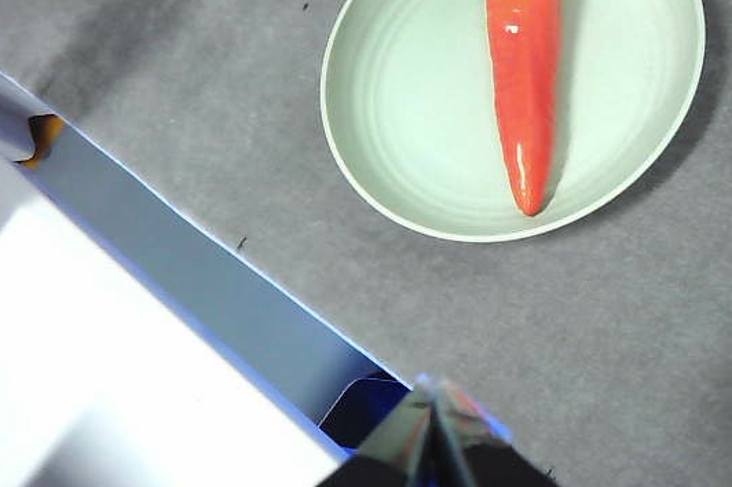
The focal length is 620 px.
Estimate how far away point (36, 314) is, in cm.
41.3
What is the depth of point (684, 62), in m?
0.295
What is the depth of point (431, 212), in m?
0.327
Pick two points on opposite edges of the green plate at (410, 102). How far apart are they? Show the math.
True size: about 19.3 cm
Edges: (321, 96), (692, 96)
Size in pixels = 692 - 321 = 371 px
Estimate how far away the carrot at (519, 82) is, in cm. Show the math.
True size: about 3.2 cm
Edges: (493, 83), (557, 82)
Size in pixels = sqrt((557 - 493)^2 + (83 - 82)^2) = 64 px
Distance = focal length * true size / size in pixels = 620 * 3.2 / 64 = 31.0 cm
